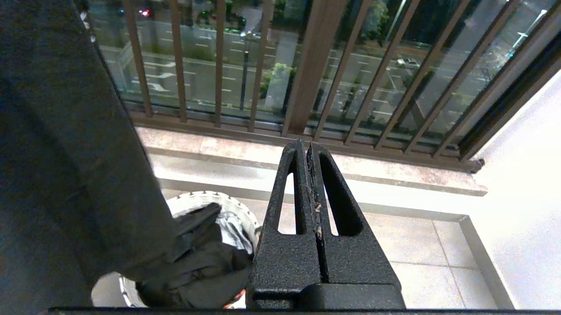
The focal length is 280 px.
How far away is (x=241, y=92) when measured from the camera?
103.4cm

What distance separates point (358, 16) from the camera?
31.35 inches

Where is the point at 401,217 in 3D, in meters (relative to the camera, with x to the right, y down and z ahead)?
(0.575, 0.291, 1.366)

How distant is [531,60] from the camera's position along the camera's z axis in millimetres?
949

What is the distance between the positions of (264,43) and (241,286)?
0.705 m

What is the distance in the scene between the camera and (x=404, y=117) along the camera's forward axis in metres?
1.089

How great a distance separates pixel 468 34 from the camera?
84.5 cm

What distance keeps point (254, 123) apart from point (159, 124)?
35.5cm

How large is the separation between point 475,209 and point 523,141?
0.418 metres

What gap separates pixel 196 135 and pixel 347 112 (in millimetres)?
590

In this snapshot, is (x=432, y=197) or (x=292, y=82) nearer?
(x=292, y=82)

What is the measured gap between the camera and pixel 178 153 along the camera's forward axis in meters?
1.053

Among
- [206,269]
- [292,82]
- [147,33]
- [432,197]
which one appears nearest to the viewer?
[206,269]

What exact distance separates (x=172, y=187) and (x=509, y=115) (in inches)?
53.84

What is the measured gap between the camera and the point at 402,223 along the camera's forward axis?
1.344 m

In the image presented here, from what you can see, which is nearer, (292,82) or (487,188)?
(292,82)

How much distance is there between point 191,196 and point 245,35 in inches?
20.52

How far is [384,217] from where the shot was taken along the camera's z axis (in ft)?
4.427

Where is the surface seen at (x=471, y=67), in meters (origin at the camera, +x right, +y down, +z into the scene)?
(0.605, -0.288, 0.897)

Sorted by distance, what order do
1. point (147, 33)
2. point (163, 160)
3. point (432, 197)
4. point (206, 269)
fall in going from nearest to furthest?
point (206, 269)
point (147, 33)
point (163, 160)
point (432, 197)

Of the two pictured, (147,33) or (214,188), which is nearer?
(147,33)

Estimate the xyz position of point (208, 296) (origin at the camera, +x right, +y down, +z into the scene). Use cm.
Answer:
(-18.4, 34.7, 69.8)

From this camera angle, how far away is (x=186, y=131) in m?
1.090
